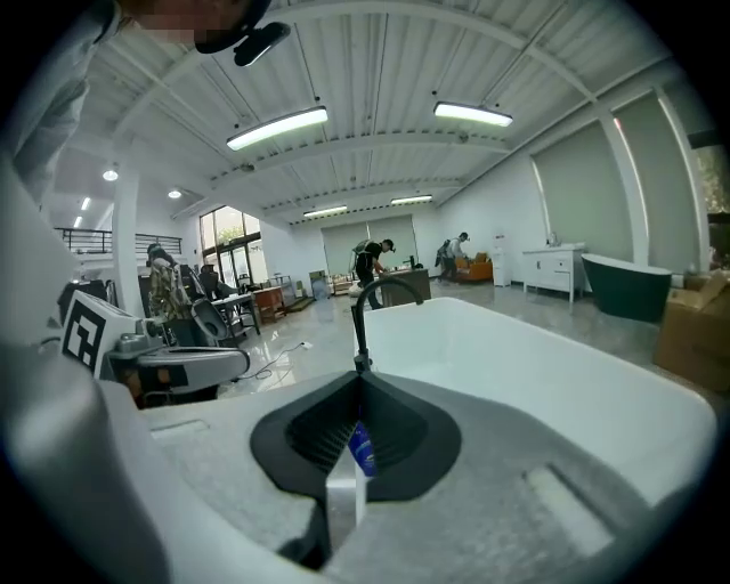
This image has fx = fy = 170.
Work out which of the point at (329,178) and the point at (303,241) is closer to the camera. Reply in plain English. Should be the point at (329,178).
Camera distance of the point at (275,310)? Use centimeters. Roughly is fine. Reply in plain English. Somewhere near 391 centimetres.
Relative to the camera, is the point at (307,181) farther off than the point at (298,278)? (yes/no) no
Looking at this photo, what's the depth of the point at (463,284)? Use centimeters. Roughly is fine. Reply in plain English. Around 409 centimetres.
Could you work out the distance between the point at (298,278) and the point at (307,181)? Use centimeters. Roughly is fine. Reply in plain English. Straight line: 273 centimetres.
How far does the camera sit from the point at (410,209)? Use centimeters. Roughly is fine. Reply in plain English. Looks like 485 centimetres.
